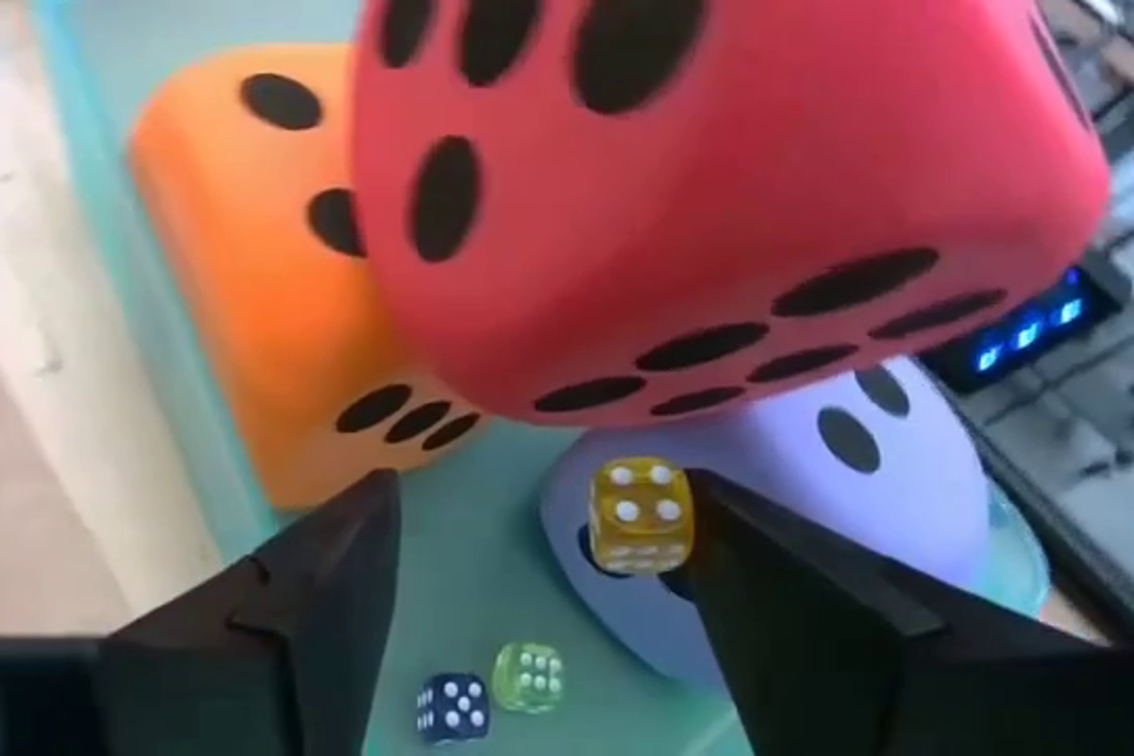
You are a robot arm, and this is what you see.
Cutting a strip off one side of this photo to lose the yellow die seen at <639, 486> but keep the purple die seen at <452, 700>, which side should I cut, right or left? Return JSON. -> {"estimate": "right"}
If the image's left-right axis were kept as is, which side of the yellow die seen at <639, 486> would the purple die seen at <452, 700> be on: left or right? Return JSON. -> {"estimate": "left"}
